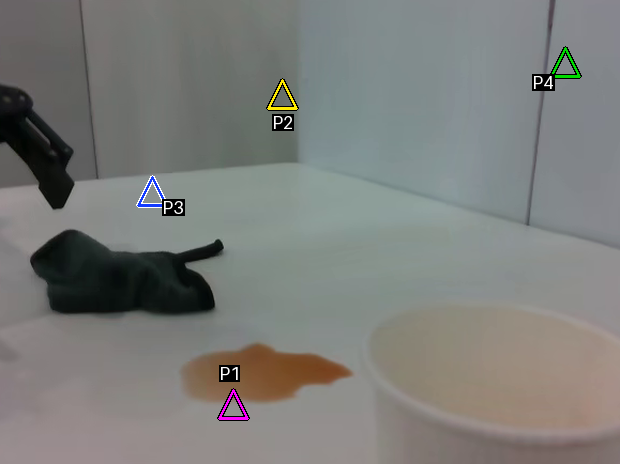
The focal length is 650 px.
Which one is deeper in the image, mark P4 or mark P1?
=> mark P4
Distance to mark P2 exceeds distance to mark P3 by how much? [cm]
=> 40.3
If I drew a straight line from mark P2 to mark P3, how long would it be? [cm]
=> 46.4
